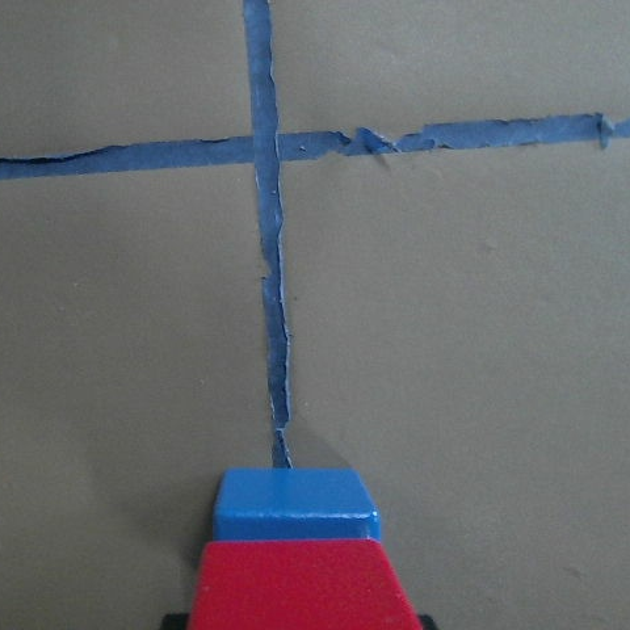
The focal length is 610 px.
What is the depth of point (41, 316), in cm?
23.0
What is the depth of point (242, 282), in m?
0.229
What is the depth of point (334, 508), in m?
0.183
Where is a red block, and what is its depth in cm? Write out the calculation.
Position in the image: (282, 584)
Edge pixels: (198, 584), (399, 584)
Size in the image = 399 − 198 = 201 px
Real size ≈ 4.8 cm
Depth = focal length × real size ÷ size in the image = 610 × 4.8 ÷ 201 = 14.6 cm
